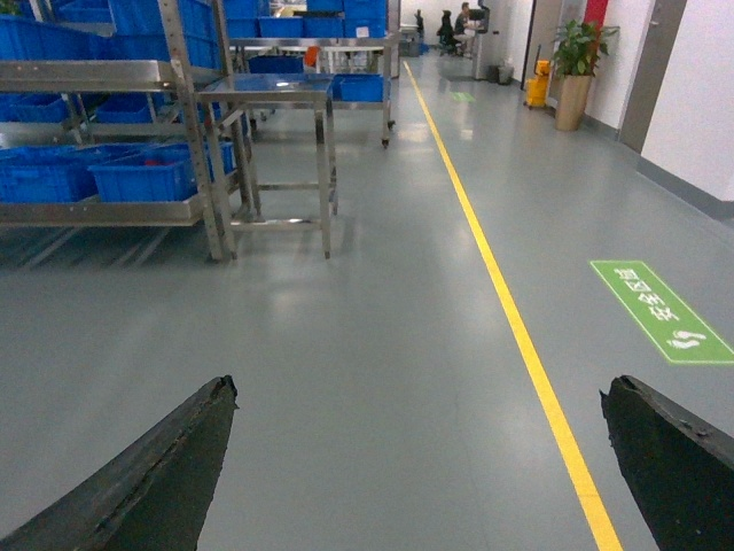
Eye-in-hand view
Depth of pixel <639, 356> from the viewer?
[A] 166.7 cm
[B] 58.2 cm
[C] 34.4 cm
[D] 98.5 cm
A
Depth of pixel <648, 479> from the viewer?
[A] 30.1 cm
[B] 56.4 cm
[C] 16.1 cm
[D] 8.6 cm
D
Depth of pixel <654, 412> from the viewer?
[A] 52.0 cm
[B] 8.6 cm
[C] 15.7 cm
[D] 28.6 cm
B
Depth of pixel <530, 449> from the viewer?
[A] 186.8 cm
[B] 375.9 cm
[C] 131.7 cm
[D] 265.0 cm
C
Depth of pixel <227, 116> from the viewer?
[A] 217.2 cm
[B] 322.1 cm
A
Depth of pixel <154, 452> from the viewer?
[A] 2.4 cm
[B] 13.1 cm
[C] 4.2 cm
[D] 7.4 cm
D
